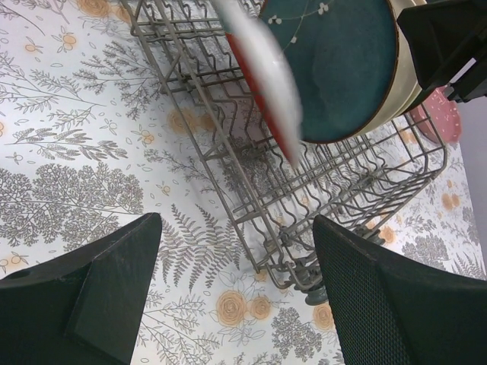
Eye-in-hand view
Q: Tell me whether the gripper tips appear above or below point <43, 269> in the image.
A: above
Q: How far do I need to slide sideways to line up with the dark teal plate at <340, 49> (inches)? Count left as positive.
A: -4.9
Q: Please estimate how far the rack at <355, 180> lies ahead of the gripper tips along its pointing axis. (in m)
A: 0.257
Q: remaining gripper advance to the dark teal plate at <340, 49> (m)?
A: 0.272
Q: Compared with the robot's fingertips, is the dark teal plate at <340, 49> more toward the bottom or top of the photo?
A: top
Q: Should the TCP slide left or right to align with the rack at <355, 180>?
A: right
